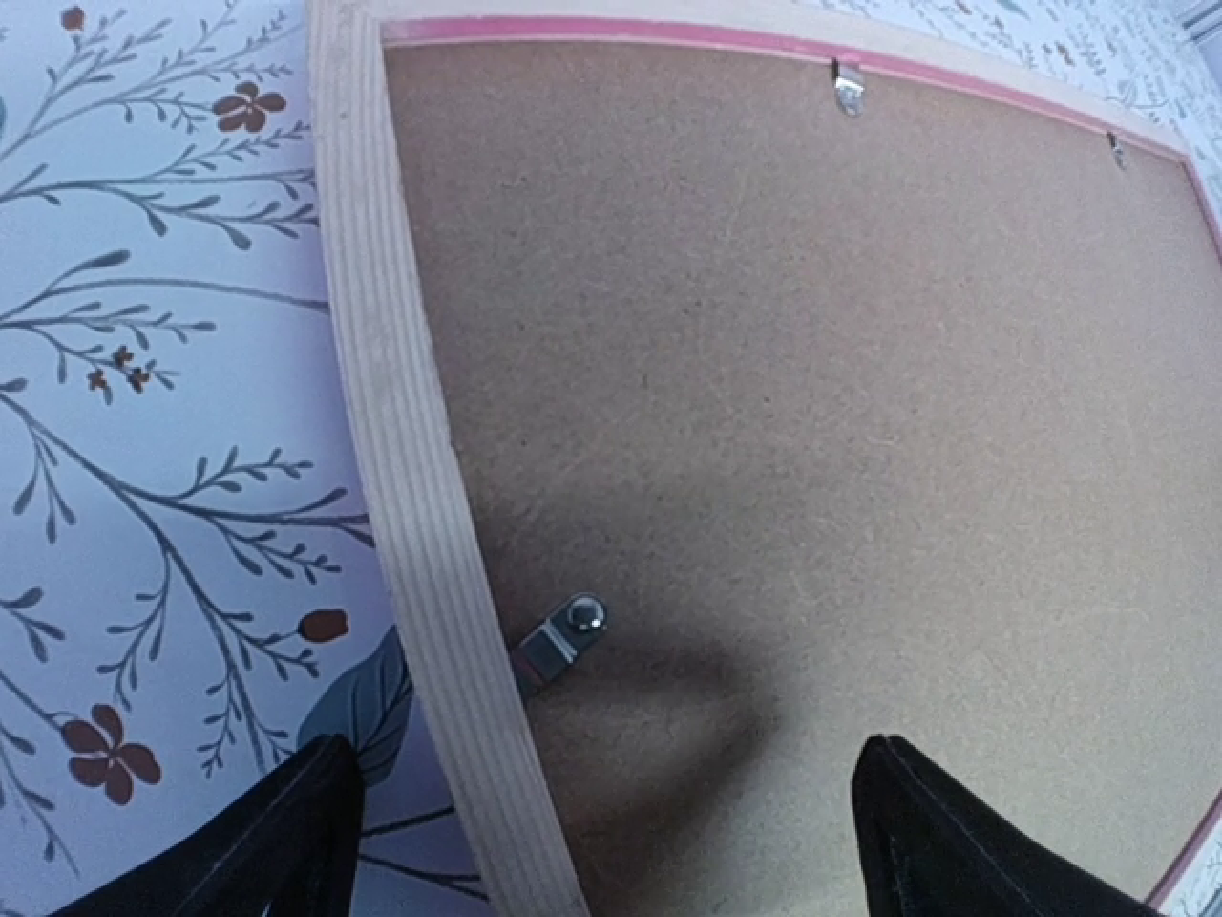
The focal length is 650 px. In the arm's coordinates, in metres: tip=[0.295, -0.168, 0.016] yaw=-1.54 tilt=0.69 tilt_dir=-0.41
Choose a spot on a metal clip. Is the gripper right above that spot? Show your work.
Metal clip: at (575, 625)
Going straight down, the gripper lands at: (581, 754)
Offset right in the picture ≈ -0.001 m
Offset up in the picture ≈ 0.023 m
Picture right, in the arm's axes = (cos(yaw), sin(yaw)) = (cos(-1.54), sin(-1.54)) = (0.031, -1.000)
Picture up, in the arm's axes = (-sin(yaw), cos(yaw)) = (1.000, 0.031)
Move = offset right × picture right + offset up × picture up = -0.001 × (0.031, -1.000) + 0.023 × (1.000, 0.031) = (0.023, 0.002) m
Goal = tip + move = (0.295, -0.168) + (0.023, 0.002) = (0.318, -0.166) m
Distance to move = √(0.023² + 0.002²) = 0.023 m
Lined up (within 0.02 m)? 0.023 ≥ 0.02, so no
